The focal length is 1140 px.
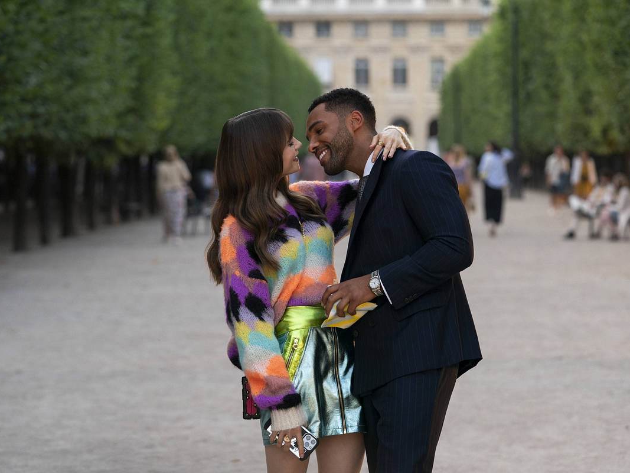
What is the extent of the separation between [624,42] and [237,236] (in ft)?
66.7

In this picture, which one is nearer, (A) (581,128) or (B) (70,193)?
(B) (70,193)

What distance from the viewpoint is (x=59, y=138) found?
64.7 feet

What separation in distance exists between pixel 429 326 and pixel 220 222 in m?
0.70

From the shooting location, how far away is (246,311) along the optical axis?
324 centimetres

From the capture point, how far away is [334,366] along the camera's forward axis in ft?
11.0

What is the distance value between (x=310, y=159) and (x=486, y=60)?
30.4 meters

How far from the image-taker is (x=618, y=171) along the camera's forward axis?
3265 cm

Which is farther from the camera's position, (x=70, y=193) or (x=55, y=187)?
(x=55, y=187)

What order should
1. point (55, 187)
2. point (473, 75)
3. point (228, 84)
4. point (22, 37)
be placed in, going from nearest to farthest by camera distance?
1. point (22, 37)
2. point (228, 84)
3. point (55, 187)
4. point (473, 75)

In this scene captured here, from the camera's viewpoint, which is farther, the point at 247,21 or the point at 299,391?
the point at 247,21

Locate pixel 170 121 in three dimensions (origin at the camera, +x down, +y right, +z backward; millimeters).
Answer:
(-3161, -3966, -31243)

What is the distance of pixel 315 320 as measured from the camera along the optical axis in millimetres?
3365

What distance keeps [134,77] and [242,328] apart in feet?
79.9

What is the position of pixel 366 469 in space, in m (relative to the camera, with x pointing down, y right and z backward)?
(1.15, 0.25, -5.62)

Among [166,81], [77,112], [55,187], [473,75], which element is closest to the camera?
[77,112]

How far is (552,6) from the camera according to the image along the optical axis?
3520cm

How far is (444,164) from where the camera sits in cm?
323

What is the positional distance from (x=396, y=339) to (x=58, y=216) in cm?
3291

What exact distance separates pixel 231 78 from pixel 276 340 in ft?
123

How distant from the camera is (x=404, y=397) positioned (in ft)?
10.6

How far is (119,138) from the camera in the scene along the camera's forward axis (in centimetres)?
2507

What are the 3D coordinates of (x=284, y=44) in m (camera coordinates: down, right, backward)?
(-10.75, -1.68, -63.52)
